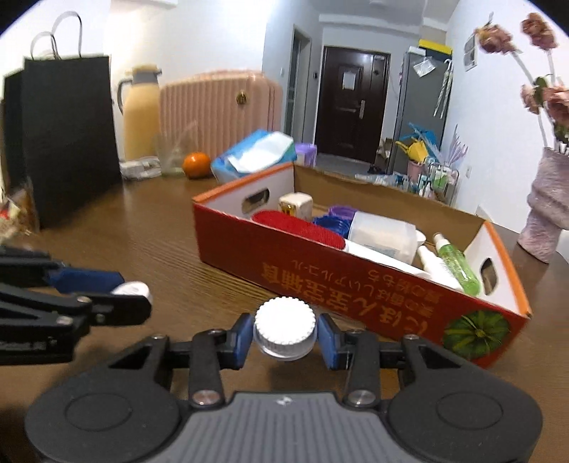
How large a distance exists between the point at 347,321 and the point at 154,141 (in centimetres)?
59.8

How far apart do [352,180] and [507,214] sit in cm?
101.9

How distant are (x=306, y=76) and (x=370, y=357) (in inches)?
175.17

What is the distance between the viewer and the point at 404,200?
0.355 metres

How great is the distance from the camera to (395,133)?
2.544 meters

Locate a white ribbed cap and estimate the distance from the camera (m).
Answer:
(284,331), 0.130 m

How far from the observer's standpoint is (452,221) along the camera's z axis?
0.330 meters

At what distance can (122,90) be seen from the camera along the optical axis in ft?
1.957

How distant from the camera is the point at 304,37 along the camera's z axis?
9.566 ft

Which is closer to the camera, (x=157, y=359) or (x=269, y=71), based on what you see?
(x=157, y=359)

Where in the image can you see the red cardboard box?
(320,270)

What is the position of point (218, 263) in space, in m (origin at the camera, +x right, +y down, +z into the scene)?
(-0.070, 0.006, 0.272)

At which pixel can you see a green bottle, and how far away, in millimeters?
(456, 263), 272 millimeters

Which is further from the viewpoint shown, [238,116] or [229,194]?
[238,116]

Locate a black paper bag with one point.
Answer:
(64,142)

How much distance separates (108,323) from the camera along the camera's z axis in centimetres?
11.5

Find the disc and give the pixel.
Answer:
[133, 289]

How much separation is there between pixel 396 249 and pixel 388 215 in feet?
0.353

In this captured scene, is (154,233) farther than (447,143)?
No

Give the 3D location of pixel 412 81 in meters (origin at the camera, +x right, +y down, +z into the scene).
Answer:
(1.372, -1.898, 2.153)

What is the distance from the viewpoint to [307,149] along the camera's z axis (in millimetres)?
568

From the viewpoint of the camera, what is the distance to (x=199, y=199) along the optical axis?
10.05 inches
